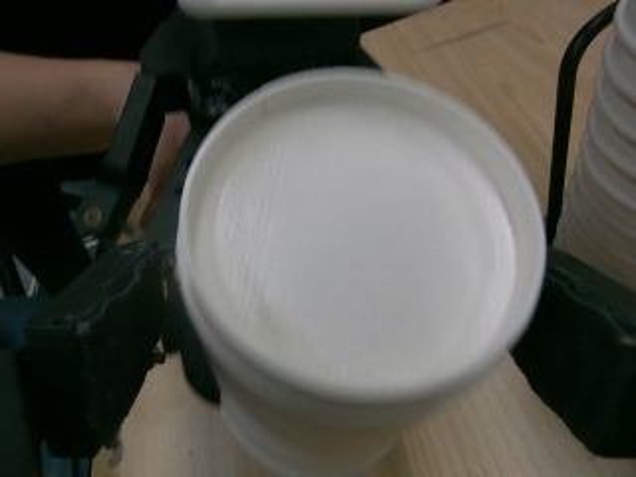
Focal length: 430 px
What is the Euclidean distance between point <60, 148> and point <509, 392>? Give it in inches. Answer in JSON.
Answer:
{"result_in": 11.6}
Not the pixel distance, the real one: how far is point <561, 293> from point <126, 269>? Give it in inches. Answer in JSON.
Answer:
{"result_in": 3.0}
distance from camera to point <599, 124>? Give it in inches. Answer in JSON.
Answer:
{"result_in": 6.8}
